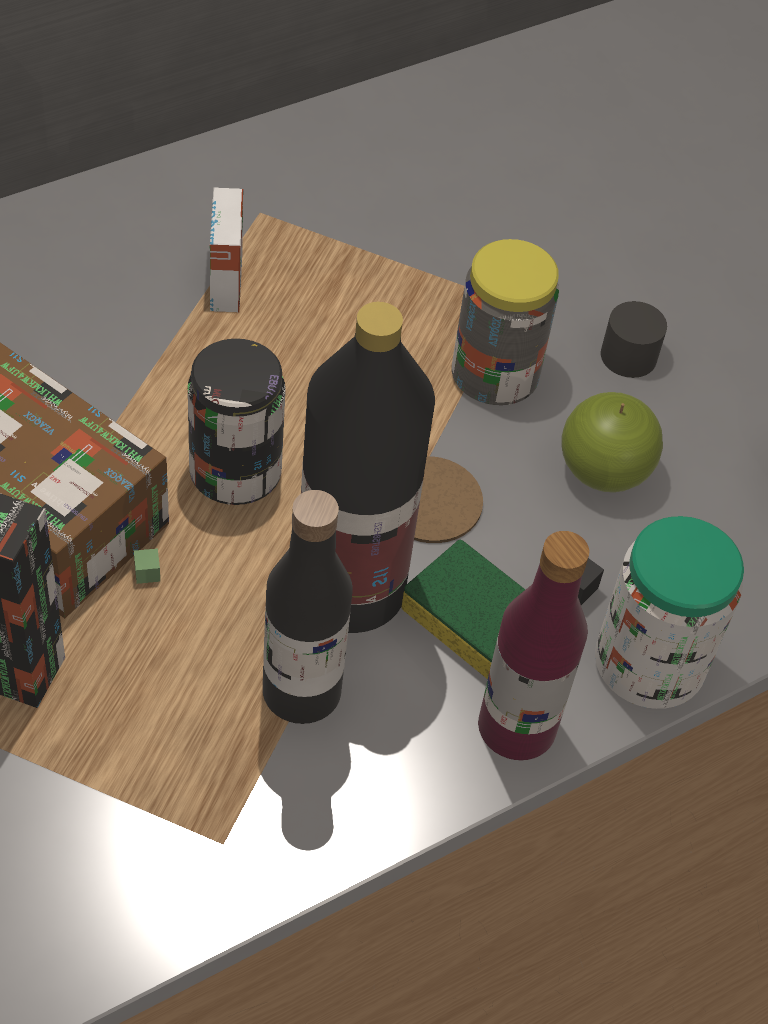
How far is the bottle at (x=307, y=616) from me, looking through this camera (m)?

1.19 m

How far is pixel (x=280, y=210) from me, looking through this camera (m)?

1.62 m

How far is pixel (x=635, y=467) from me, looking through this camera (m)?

1.41 m

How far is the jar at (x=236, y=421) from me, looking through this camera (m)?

1.33 m

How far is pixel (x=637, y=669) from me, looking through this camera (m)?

1.29 m

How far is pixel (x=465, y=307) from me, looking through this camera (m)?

1.44 m

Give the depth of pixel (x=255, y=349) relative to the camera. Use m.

1.35 m

